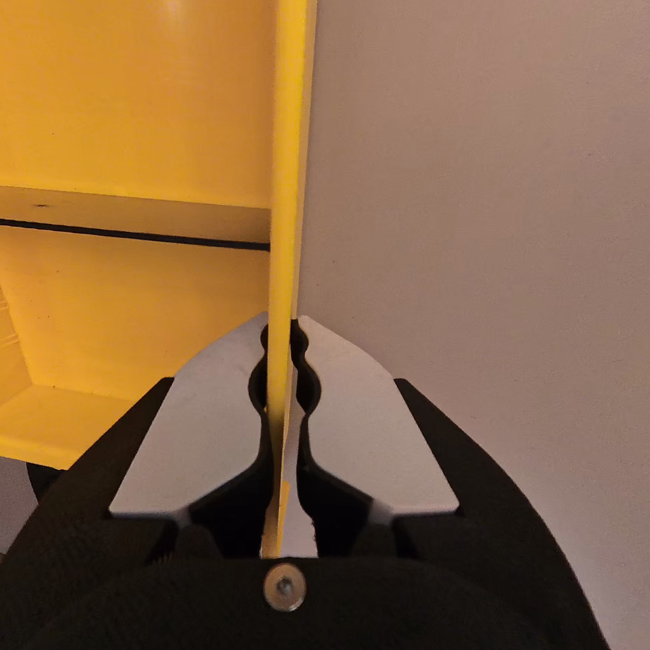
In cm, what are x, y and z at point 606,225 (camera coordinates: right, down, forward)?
(11.5, -4.1, 16.2)

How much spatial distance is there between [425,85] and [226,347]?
12.9cm

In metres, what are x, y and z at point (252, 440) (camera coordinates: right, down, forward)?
(-0.016, 0.025, 0.076)

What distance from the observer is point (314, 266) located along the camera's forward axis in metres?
0.18

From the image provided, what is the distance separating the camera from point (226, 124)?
15.5 cm

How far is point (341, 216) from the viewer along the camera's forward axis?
0.555 ft

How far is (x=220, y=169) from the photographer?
0.533 ft

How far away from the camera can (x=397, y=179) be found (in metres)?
0.16

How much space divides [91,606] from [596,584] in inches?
12.74

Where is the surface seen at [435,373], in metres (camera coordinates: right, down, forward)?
(0.058, 0.027, 0.198)

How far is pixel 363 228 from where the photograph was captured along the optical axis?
0.560 ft

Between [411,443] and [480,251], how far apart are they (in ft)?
0.40

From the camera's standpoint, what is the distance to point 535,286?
175mm

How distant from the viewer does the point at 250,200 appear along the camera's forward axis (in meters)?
0.17

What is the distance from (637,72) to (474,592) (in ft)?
0.59

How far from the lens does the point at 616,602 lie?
0.827ft

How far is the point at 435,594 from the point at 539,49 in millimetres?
176

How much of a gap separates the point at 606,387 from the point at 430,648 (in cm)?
19.3
